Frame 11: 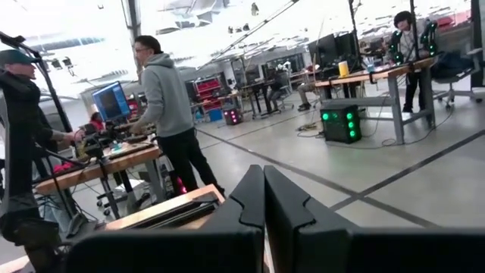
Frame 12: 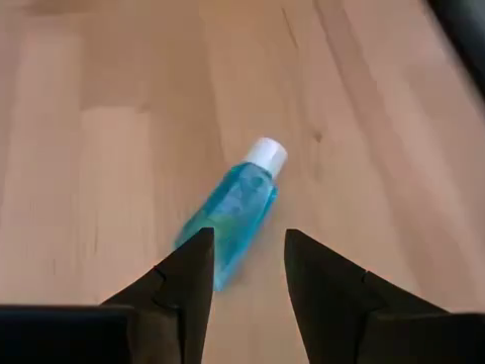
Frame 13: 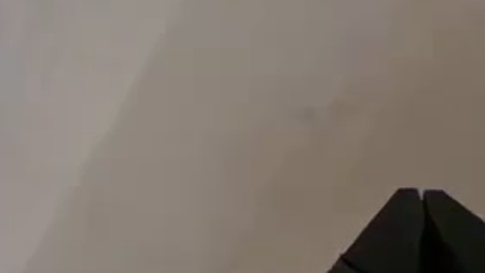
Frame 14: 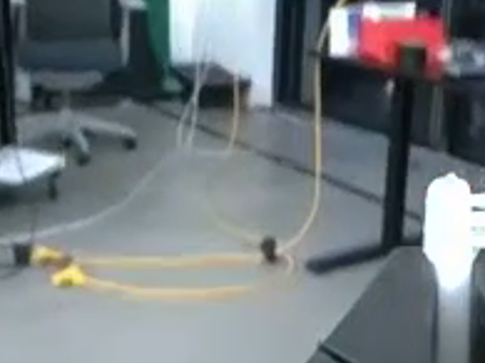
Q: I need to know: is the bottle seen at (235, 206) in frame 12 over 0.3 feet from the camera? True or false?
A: True.
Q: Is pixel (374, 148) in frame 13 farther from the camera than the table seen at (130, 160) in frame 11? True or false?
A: False.
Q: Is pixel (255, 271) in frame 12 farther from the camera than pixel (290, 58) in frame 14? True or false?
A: False.
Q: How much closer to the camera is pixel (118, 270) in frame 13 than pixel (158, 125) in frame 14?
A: 15.1 feet.
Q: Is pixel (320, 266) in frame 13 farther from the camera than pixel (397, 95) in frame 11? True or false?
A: False.
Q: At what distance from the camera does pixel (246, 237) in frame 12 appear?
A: 0.6 feet.
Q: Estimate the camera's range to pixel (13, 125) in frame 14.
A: 12.0 feet.
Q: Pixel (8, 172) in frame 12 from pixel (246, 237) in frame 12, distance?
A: 0.5 feet.
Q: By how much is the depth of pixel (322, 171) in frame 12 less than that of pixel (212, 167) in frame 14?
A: 12.5 feet.
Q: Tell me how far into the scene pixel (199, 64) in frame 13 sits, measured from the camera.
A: 0.5 feet.
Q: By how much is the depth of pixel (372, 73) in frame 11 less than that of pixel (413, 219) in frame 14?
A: 2.0 feet.
